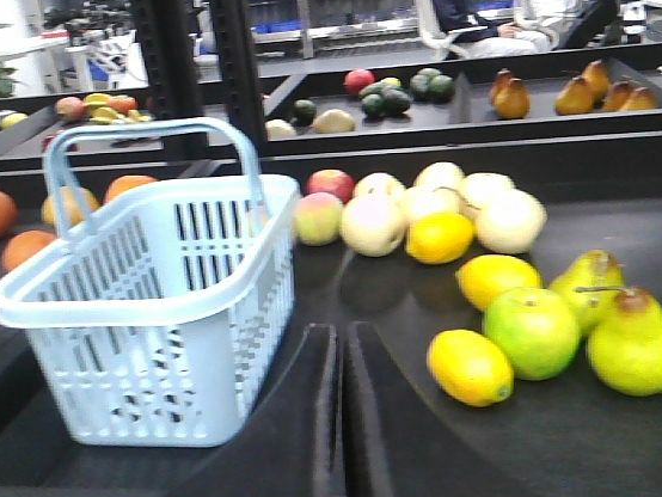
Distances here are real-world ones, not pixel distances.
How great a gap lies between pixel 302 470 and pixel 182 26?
105.1cm

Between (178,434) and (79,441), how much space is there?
0.091 meters

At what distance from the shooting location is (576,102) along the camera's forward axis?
121.5 cm

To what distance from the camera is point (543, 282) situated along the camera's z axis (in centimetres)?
66.9

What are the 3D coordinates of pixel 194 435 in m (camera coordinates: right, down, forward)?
(-0.108, 0.148, 0.478)

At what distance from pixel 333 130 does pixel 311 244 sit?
1.536ft

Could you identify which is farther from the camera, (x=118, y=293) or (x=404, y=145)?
(x=404, y=145)

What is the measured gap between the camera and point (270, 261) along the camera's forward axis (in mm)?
554

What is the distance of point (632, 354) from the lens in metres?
0.470

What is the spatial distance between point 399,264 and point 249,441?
68.0 cm

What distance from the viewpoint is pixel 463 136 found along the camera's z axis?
3.411 ft

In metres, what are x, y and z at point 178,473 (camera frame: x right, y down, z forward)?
(-0.118, 0.175, 0.473)

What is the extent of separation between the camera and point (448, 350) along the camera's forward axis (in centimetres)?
50.4

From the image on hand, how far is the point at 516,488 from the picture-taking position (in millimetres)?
68

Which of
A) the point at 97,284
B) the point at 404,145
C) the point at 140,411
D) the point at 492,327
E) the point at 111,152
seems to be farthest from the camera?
the point at 111,152

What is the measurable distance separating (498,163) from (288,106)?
702 millimetres

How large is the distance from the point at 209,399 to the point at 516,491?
0.422 m

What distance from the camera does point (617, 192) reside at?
2.884ft

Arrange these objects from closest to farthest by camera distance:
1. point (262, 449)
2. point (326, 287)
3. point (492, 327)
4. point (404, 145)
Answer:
point (262, 449) < point (492, 327) < point (326, 287) < point (404, 145)

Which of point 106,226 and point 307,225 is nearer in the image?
point 106,226

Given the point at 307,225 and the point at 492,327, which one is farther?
the point at 307,225

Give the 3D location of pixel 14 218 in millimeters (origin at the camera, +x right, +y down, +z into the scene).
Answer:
(-529, -52, 1001)

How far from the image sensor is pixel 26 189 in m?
1.100
